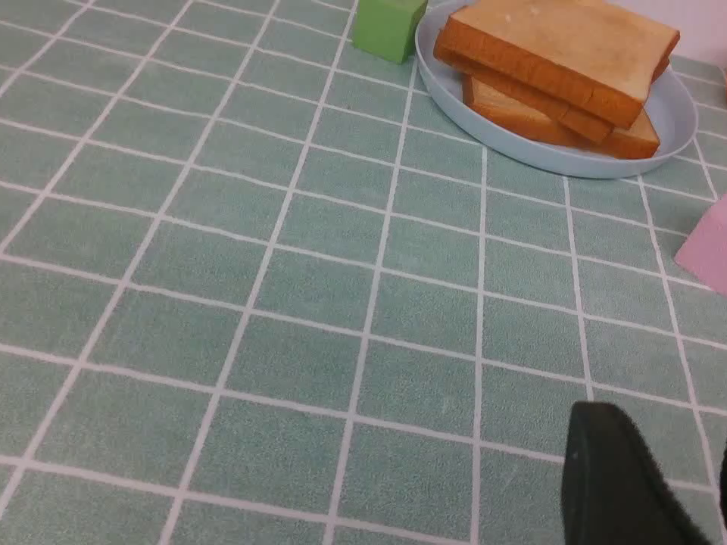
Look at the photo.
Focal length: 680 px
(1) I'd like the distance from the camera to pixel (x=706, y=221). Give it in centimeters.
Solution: 32.6 cm
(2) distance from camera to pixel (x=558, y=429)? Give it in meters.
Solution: 0.255 m
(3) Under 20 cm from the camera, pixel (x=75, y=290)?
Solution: No
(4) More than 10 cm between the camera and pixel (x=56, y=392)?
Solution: Yes
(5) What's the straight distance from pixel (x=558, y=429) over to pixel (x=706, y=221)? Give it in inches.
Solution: 5.7 in
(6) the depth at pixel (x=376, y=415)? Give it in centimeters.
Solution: 24.1 cm
